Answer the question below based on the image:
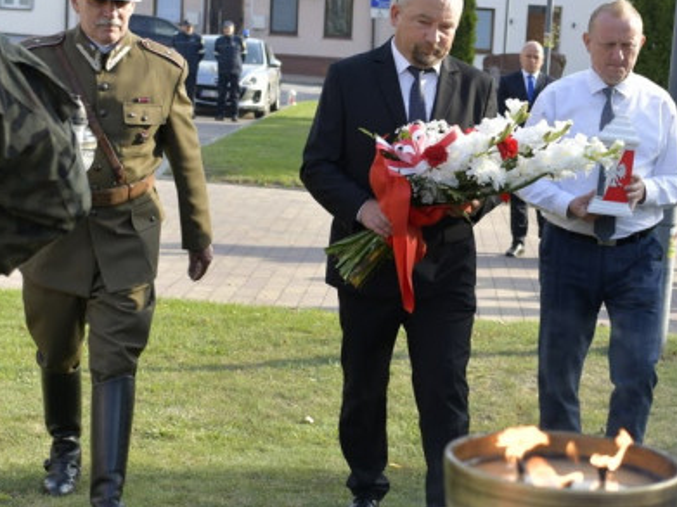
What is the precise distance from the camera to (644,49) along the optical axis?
3074 cm

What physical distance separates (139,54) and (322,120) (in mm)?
795

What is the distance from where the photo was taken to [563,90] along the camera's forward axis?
6.67 metres

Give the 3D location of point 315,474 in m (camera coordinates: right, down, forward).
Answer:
(-0.11, 1.08, 7.37)

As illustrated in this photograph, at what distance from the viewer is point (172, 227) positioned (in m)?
16.0

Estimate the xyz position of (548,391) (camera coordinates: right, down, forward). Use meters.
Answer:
(0.92, 0.61, 6.59)

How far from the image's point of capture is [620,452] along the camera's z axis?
2818 millimetres

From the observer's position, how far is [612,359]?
6.69 meters

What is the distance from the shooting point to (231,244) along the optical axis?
15.4m

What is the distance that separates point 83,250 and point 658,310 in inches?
98.2

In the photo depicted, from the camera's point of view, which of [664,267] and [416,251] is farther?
[664,267]

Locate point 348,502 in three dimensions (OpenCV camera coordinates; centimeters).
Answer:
(5, 115, 692)

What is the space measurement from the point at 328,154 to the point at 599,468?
3622 mm

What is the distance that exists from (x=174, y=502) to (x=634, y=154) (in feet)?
8.37

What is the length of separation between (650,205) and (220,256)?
8415 millimetres

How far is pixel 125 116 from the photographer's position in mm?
6201

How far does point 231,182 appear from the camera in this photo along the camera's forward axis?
20.7 meters

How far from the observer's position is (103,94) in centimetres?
616

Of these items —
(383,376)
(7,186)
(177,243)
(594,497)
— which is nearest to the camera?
(594,497)

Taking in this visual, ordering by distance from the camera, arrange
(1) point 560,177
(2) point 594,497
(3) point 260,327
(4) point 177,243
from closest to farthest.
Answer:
(2) point 594,497 → (1) point 560,177 → (3) point 260,327 → (4) point 177,243

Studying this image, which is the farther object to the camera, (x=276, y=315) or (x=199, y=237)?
(x=276, y=315)

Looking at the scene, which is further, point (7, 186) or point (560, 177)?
point (560, 177)

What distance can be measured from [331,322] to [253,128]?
18151mm
